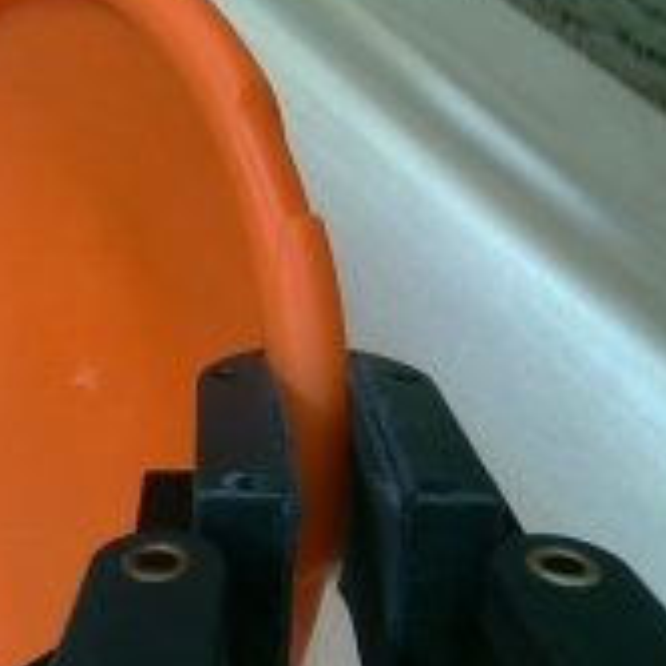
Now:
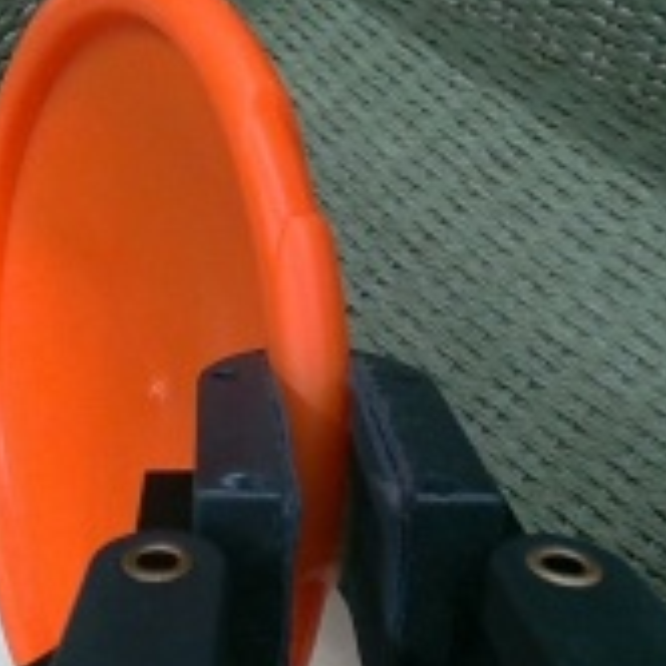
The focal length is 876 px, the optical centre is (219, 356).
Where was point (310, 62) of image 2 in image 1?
out of view
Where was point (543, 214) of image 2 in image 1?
out of view
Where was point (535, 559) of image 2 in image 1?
on the gripper
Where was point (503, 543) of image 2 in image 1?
on the gripper
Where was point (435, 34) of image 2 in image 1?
out of view
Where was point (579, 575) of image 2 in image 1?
on the gripper
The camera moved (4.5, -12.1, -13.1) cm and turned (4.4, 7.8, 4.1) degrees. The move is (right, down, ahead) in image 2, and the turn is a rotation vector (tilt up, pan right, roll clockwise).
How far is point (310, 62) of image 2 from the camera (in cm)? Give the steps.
Same point in image 1: out of view, so can't triangulate
Depth by eye: about 44.9 cm
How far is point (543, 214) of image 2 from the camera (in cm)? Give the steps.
Same point in image 1: out of view, so can't triangulate
Depth by eye: about 39.2 cm
